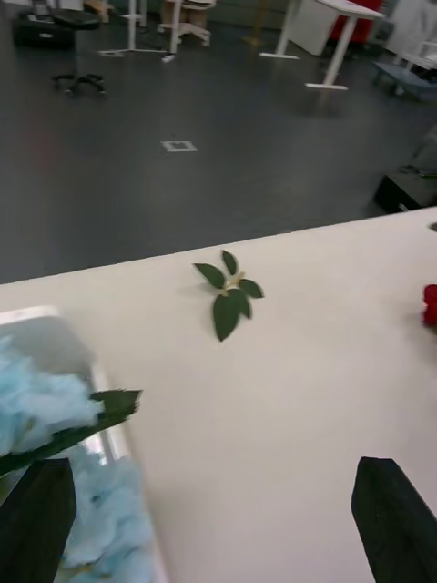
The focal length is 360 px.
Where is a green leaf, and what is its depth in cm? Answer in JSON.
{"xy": [214, 276], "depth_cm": 54.3}
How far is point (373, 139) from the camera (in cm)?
333.1
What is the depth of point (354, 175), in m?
2.755
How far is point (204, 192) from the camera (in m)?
2.232
